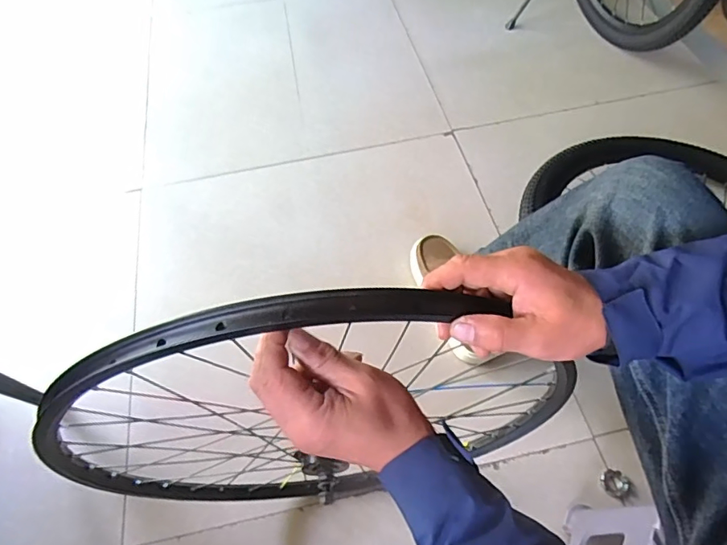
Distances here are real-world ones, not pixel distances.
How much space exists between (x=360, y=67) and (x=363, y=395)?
1.202m

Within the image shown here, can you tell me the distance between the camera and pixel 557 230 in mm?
585

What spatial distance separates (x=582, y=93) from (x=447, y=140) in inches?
14.56

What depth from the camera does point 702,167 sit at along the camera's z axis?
1046mm

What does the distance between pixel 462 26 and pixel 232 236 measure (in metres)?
0.929

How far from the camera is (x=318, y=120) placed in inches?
48.83

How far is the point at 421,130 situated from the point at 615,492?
34.38 inches

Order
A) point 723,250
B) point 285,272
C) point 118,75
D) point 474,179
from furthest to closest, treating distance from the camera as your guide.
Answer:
1. point 118,75
2. point 474,179
3. point 285,272
4. point 723,250

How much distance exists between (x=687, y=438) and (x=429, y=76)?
3.723 feet

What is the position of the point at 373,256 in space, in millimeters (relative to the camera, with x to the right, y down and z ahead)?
(21, -33, 1041)

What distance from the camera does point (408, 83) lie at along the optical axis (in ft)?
4.379

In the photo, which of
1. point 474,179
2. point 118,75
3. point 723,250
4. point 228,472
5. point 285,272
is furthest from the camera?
point 118,75

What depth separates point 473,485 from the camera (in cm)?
34.2

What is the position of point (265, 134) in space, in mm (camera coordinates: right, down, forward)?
(-245, -345, 1244)

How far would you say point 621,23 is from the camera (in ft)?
4.226

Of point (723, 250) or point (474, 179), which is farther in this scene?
point (474, 179)

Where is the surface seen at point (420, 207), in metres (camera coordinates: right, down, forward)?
(0.127, -0.145, 1.110)

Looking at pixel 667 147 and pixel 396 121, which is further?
pixel 396 121

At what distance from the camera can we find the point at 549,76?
1.300 meters

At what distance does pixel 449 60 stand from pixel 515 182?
456 mm

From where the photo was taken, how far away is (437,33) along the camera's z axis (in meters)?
1.424

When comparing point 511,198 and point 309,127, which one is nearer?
point 511,198

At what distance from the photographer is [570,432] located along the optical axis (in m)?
0.827
